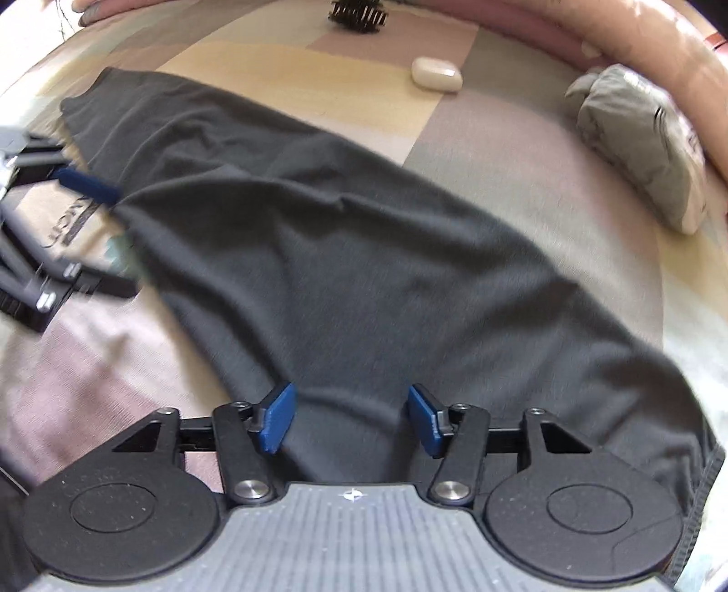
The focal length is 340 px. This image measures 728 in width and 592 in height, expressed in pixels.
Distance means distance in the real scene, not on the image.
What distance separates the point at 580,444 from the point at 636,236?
25.8cm

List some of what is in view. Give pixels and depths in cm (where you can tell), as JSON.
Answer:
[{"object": "pink pillow", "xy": [637, 27]}, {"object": "folded grey-green garment", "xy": [637, 141]}, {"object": "white earbud case", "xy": [436, 73], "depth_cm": 25.3}]

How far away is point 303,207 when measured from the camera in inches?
7.57

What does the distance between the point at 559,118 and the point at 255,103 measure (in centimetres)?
30.6

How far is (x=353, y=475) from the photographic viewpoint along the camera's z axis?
13.9cm

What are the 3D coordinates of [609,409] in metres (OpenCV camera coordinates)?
(0.148, 0.055, 0.150)

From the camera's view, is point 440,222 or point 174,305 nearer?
point 174,305

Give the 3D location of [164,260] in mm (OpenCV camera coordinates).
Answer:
(-111, -31, 175)

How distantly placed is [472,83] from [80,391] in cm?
42.6

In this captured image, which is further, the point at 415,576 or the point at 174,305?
the point at 174,305

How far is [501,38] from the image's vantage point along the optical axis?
0.36 meters

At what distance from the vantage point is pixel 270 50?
294 mm

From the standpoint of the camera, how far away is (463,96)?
0.866 feet

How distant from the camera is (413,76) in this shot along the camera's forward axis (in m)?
0.26

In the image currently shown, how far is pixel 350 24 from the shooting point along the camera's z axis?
12.51 inches

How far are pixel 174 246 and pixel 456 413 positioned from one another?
178 mm

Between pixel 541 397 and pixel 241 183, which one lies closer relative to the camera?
pixel 541 397

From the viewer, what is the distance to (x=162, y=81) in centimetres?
25.9
